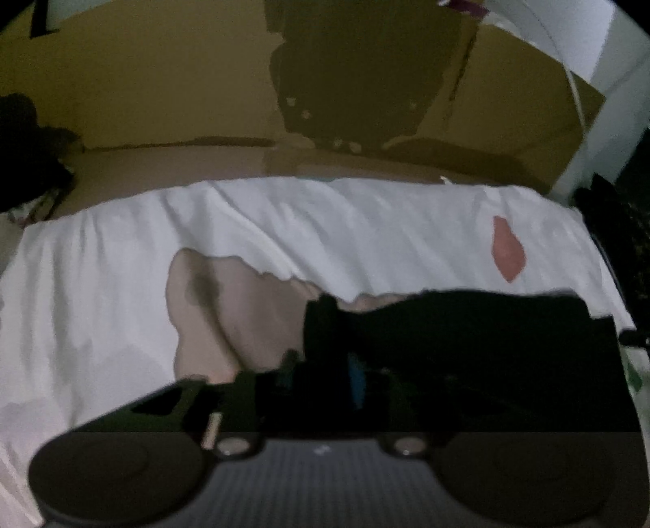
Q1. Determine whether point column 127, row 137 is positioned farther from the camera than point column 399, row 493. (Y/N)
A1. Y

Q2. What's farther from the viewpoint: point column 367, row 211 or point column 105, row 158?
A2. point column 105, row 158

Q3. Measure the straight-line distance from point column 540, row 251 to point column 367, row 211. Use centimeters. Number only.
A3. 21.1

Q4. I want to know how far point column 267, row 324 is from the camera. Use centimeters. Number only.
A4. 17.9

